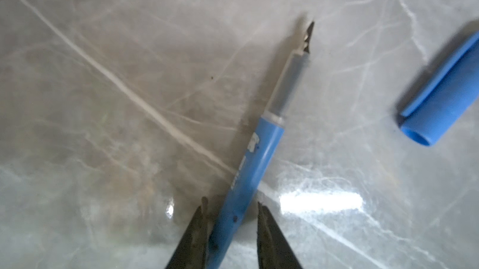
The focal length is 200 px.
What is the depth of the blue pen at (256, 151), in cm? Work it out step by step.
Real size: about 1.2 cm
Edges: (247, 147), (271, 158)
Size in pixels = sqrt((271 - 247)^2 + (158 - 147)^2) = 26 px
Distance = focal length * real size / size in pixels = 200 * 1.2 / 26 = 9.2 cm
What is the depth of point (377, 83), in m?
0.094
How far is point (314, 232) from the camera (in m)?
0.103
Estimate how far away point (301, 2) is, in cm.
8.9
